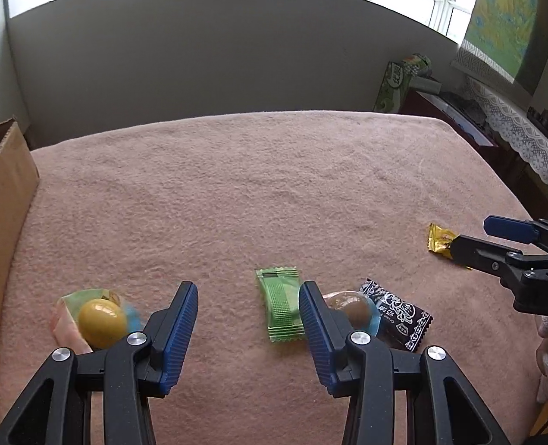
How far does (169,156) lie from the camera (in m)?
0.204

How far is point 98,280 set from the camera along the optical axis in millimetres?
126

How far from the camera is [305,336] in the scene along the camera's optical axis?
12.3 cm

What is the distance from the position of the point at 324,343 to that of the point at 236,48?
673 millimetres

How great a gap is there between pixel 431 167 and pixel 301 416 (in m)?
0.280

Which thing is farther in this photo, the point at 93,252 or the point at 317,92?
the point at 317,92

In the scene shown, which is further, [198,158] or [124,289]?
[198,158]

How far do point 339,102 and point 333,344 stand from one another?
85.3 centimetres

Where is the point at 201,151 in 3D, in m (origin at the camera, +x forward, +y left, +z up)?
(0.213, 0.061, 0.061)

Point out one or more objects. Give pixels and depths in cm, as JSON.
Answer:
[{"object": "green candy packet", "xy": [280, 309], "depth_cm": 12.7}, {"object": "black packet", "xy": [400, 314], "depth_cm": 13.1}, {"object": "yellow jelly cup", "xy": [101, 320], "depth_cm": 9.9}, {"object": "brown jelly cup", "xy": [355, 309], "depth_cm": 12.4}]

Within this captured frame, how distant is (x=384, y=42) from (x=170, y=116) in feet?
2.295

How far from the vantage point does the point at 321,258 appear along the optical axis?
6.38 inches

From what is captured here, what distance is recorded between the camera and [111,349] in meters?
0.065

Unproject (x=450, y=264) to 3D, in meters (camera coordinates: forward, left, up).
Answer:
(0.176, -0.142, -0.033)

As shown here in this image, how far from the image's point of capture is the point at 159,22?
42.9 centimetres

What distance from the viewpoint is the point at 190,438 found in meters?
0.084

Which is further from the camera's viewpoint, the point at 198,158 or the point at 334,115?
the point at 334,115

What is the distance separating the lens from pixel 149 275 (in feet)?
0.444
